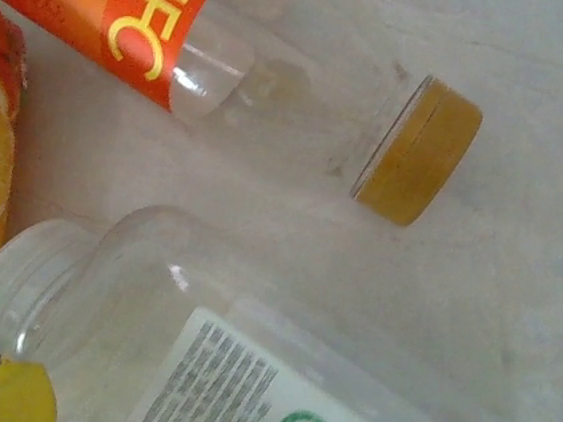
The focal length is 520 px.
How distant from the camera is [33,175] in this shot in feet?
0.628

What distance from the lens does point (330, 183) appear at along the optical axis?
6.83 inches

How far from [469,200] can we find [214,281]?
0.089 metres

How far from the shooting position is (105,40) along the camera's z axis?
13.7cm

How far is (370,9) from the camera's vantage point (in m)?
0.178

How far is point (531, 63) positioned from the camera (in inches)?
6.56

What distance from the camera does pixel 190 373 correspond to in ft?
0.402

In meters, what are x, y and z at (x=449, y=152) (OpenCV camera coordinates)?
(0.042, -0.015, 0.129)

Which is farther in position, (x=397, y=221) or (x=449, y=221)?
(x=449, y=221)

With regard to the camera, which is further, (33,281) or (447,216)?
(447,216)

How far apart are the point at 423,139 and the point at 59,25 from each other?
4.10 inches

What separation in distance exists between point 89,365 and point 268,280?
0.063 metres

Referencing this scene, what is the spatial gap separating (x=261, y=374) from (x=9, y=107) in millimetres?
116

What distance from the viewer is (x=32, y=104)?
0.194 metres

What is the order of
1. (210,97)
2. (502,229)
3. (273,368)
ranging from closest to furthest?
(273,368) < (210,97) < (502,229)

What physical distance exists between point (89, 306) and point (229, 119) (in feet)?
0.200

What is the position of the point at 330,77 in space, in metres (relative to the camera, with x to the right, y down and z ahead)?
(0.013, -0.035, 0.136)

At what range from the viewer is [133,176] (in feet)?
0.607

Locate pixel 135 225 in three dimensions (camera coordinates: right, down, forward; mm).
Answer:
(-36, 4, 132)

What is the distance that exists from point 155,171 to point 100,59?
0.048 meters

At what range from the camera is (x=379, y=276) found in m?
0.168

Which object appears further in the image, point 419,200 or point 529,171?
point 529,171

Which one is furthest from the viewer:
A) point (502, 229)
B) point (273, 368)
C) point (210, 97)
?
point (502, 229)
